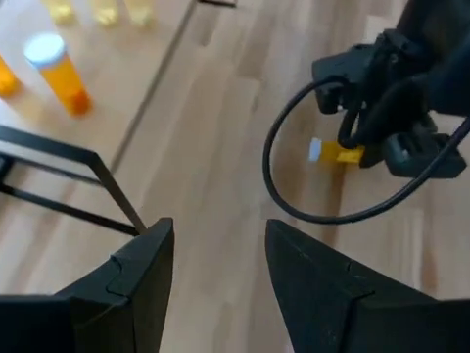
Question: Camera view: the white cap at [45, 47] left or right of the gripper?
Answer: left

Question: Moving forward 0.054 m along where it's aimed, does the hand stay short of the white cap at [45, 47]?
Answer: yes

